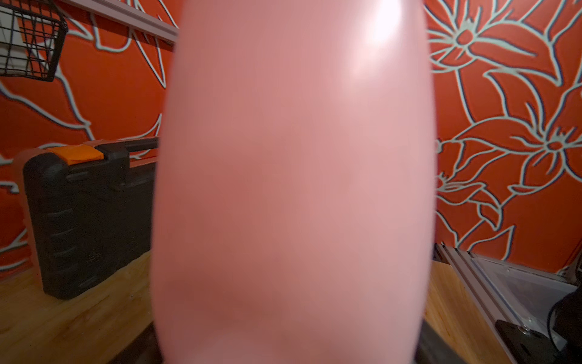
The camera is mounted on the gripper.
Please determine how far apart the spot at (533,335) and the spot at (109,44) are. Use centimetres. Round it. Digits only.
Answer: 86
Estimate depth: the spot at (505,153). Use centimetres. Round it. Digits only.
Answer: 45
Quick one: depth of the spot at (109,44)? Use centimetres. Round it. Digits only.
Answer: 38
